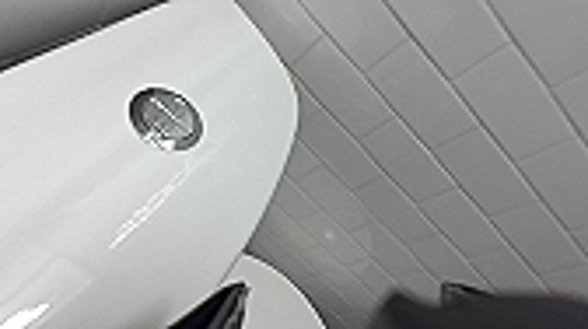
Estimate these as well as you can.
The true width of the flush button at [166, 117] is 5.6 centimetres.
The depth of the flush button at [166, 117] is 25.3 centimetres.
